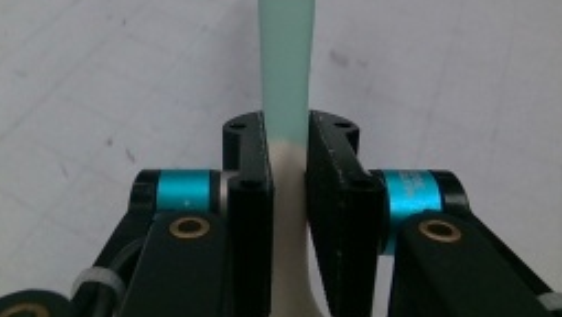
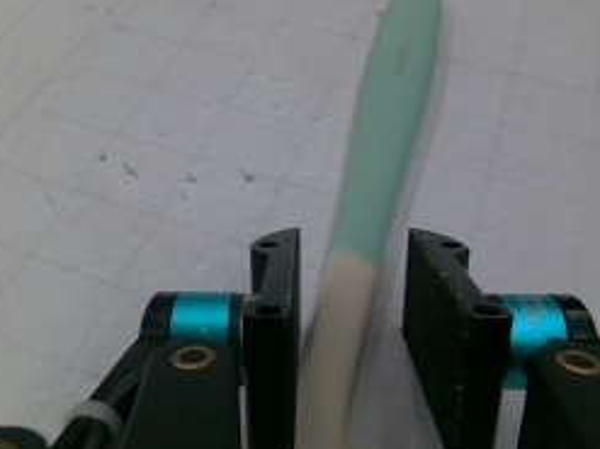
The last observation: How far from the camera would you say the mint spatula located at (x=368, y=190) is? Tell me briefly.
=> 0.128 m, roughly.
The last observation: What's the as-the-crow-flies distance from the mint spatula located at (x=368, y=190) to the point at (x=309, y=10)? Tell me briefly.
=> Straight line: 0.075 m.
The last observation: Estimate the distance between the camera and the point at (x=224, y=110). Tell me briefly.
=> About 0.147 m.
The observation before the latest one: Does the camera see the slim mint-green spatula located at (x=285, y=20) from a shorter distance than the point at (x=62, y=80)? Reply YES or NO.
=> YES
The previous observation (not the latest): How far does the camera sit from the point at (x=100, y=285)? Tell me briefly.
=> Depth: 0.065 m.
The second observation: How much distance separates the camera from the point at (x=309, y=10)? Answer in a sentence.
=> That's 0.171 m.
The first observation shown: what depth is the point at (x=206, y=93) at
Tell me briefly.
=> Around 0.174 m.
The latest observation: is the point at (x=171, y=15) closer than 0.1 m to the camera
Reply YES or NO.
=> NO
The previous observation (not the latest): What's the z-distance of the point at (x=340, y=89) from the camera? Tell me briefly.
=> About 0.185 m.
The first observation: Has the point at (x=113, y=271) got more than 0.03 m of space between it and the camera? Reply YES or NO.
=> YES
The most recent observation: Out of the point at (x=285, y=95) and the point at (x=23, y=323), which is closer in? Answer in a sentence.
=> I'd say the point at (x=23, y=323).
